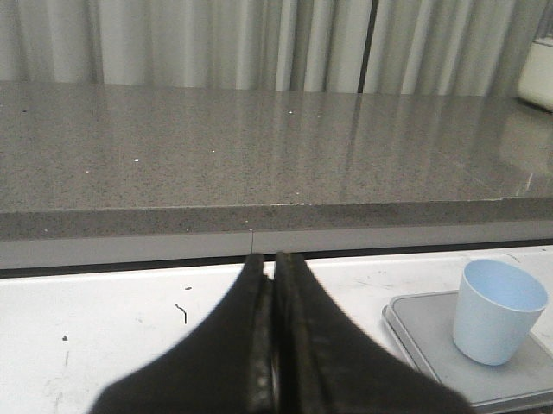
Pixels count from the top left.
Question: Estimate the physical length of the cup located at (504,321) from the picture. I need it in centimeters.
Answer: around 10.1cm

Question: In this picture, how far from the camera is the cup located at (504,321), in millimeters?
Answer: around 381mm

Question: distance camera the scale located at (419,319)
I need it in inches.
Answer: around 18.5in

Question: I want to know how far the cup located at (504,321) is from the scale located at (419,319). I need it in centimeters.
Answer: around 10.3cm

